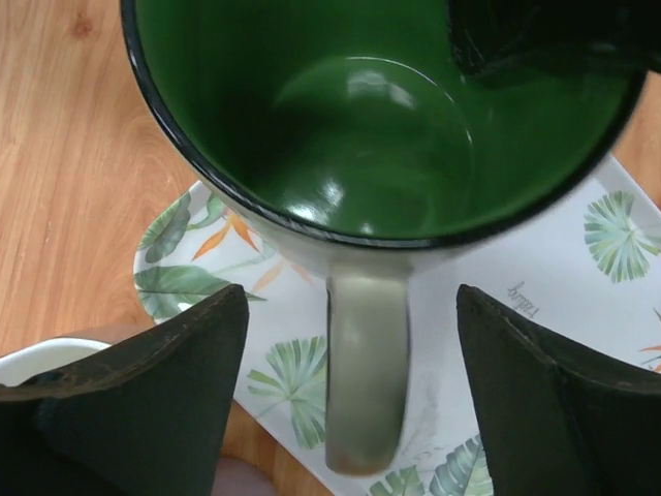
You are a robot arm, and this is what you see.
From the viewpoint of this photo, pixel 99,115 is 11.2 inches away.
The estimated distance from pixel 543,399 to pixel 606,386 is 0.7 inches.
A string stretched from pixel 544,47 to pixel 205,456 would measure 4.9 inches.
